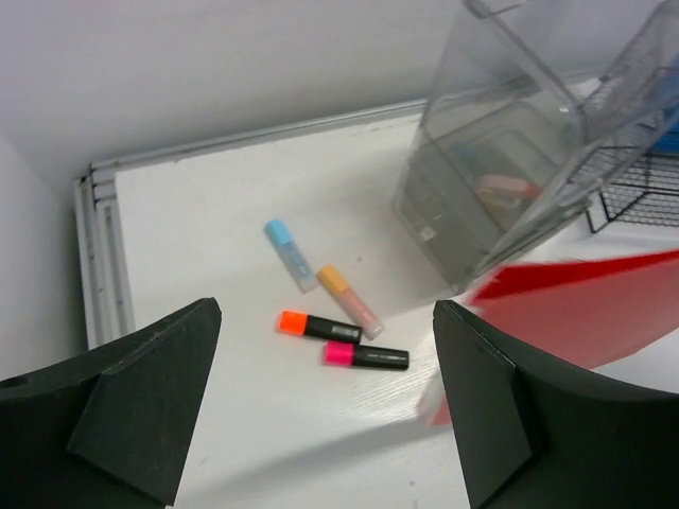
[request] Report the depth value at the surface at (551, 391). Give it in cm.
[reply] Roughly 6.6 cm from the viewpoint.
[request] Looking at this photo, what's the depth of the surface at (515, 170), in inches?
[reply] I'd estimate 15.5 in.
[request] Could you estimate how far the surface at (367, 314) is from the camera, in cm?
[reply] Roughly 53.7 cm.
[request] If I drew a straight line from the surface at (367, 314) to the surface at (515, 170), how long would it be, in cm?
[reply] Approximately 25.0 cm.
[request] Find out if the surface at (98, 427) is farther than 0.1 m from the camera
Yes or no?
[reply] No.
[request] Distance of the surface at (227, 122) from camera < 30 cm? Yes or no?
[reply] No.
